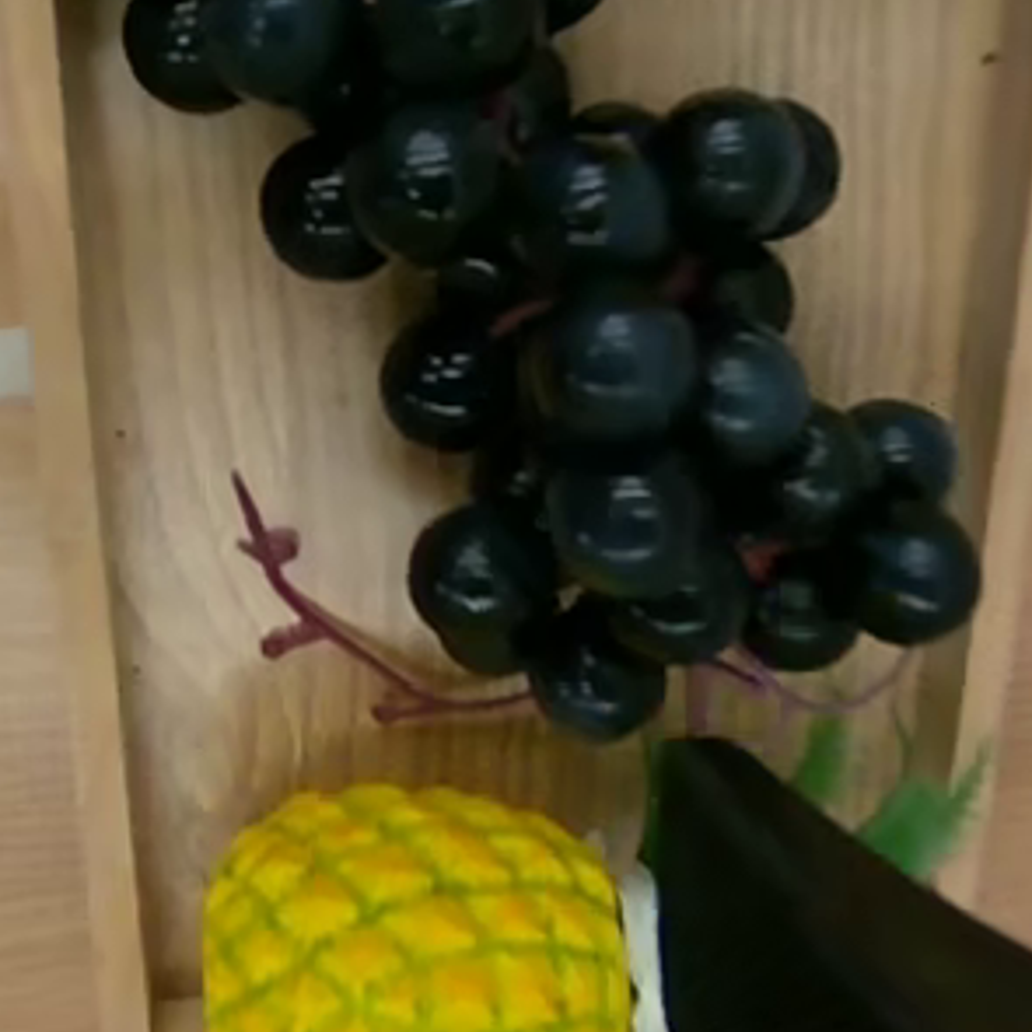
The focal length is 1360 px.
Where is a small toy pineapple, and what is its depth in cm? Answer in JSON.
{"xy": [414, 974], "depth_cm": 19.3}
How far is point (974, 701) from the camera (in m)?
0.238
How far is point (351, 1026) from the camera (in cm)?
19.1
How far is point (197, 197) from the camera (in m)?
0.207
